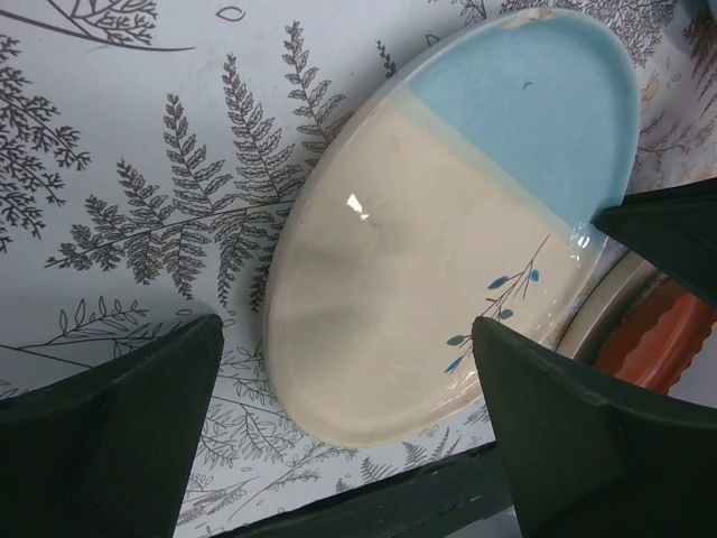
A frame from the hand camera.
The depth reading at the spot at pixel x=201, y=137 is 11.7 cm.
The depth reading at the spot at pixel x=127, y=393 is 8.7 cm.
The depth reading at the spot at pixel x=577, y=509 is 8.1 cm.
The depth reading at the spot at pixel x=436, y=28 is 13.9 cm.
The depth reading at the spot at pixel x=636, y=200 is 23.8 cm.
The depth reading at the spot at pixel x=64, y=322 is 12.3 cm.
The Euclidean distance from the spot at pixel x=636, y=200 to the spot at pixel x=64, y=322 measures 27.0 cm.
